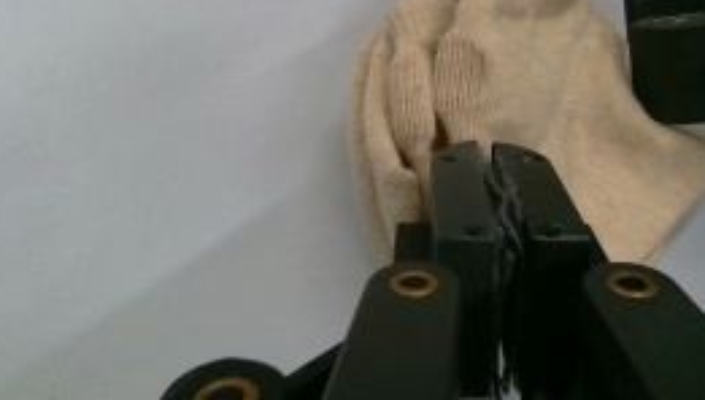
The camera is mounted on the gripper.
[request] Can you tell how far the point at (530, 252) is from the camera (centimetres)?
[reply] About 6.3 centimetres.
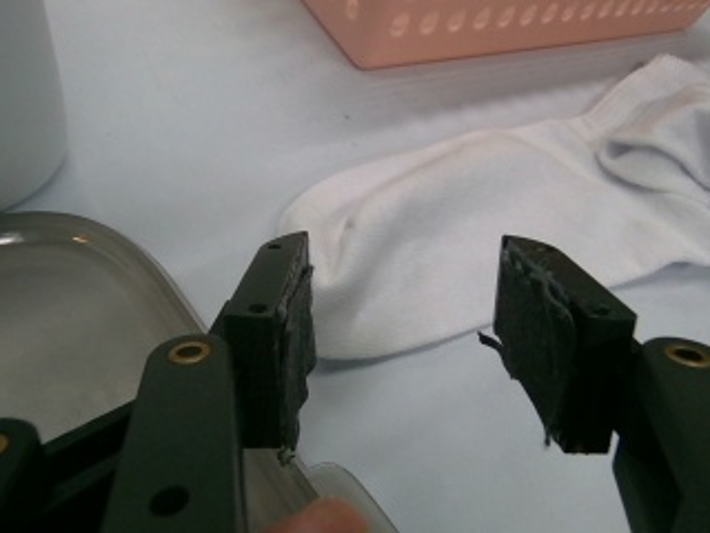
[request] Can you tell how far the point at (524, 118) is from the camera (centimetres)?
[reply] About 21.7 centimetres.
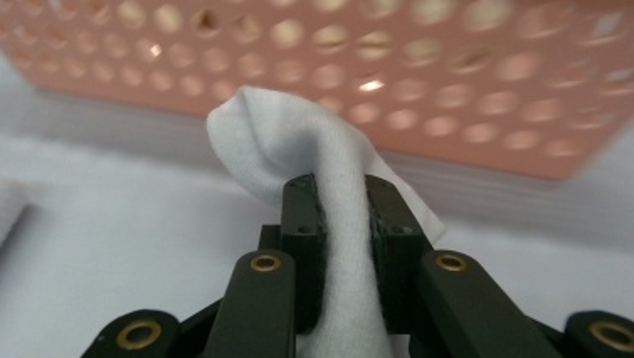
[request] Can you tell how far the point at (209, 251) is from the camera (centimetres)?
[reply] About 13.6 centimetres.
